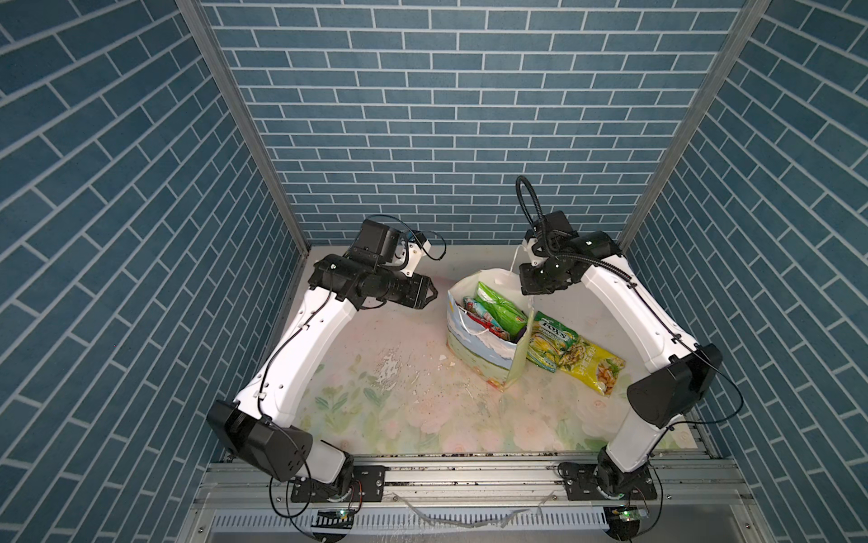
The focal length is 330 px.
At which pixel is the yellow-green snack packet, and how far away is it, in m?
(583, 359), 0.913 m
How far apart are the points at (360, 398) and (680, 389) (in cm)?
72.4
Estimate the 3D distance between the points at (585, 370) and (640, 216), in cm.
60.8
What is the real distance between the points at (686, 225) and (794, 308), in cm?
35.7
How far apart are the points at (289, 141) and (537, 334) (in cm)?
90.4
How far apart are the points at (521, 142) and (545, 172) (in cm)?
13.5
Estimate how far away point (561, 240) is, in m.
0.613
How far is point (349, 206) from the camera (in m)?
1.131
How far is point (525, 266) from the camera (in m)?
0.721
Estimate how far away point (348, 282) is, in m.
0.476
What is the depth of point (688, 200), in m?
0.935
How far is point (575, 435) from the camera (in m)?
0.827
